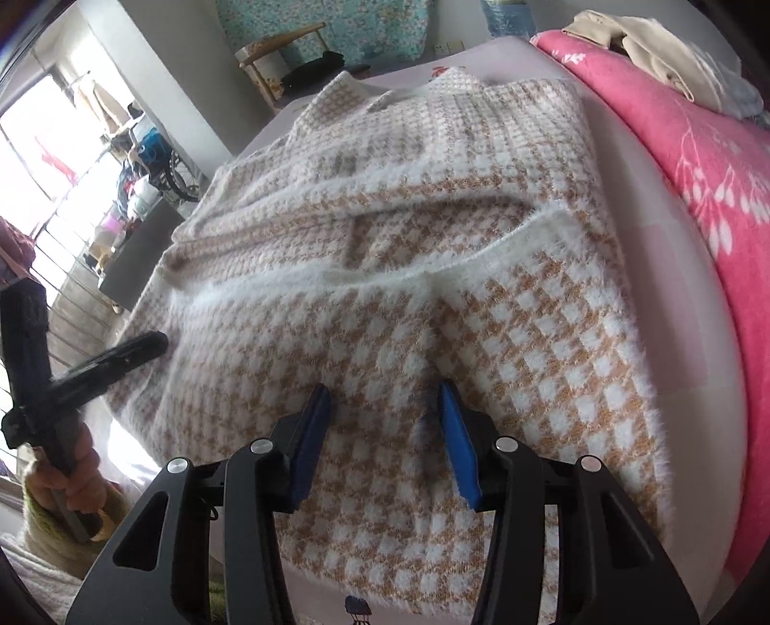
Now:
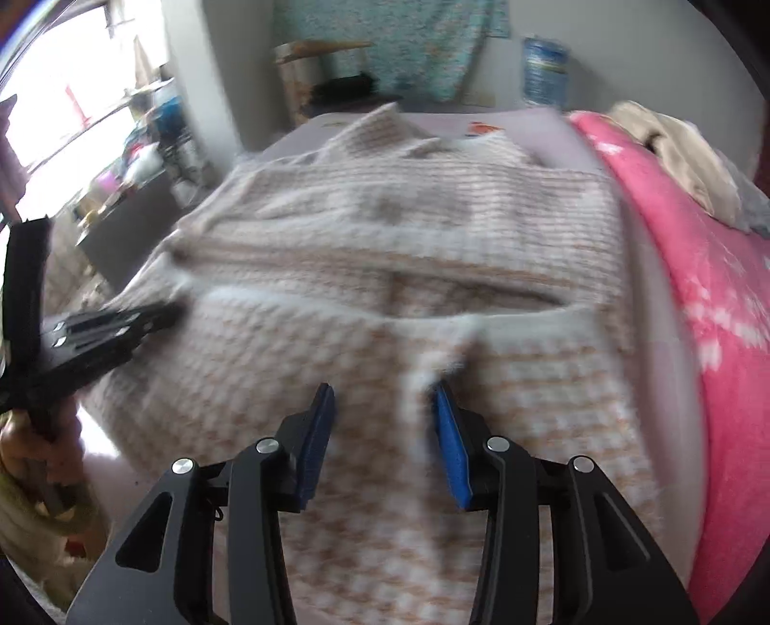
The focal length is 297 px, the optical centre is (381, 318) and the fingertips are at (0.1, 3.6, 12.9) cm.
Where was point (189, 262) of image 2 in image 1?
[188, 266]
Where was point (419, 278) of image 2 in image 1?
[379, 216]
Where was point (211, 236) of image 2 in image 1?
[200, 237]
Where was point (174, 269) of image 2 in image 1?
[171, 281]
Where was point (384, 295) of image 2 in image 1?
[348, 240]
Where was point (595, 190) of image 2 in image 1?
[549, 93]
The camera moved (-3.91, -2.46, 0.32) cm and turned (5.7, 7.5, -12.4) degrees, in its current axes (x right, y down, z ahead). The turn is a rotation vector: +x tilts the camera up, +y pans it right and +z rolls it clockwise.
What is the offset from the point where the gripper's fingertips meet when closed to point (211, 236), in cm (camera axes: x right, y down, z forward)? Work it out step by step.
Match in image 1: (200, 237)
Lens distortion: too large to triangulate
Depth: about 23.9 cm
Right of the camera: about -16.1 cm
Down from the camera: about -7.8 cm
Offset = (right, down, depth) - fingertips = (-16.1, -7.8, 23.9) - (0.1, 3.6, 12.9) = (-16.2, -11.4, 11.0) cm
Between the fingers? no
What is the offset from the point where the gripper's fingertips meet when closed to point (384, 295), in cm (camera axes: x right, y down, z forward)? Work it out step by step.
Match in image 1: (348, 240)
Lens distortion: small
Corrected for the turn = (348, 240) rotated by (-5.7, -7.5, 12.4) degrees = (324, 260)
Disparity in x = 324 - 384 = -60 px
Pixels from centre = 324 - 381 = -57 px
Depth = (focal length * move right - pixels from centre * move ahead) / disparity = (297 * (-3.91) - (-57) * 0.32) / (-60) = (-1161.27 - (-18.24)) / (-60) = -1143.03 / (-60) = 19.1 cm
Right of the camera = (x - centre x) * depth / focal length = (384 - 381) * 19.1 / 297 = 0.2 cm
Down from the camera = (y - centre y) * depth / focal length = (295 - 318) * 19.1 / 297 = -1.5 cm
Offset = (right, down, depth) - fingertips = (0.2, -1.5, 19.1) - (0.1, 3.6, 12.9) = (0.1, -5.1, 6.2) cm
Between the fingers? no
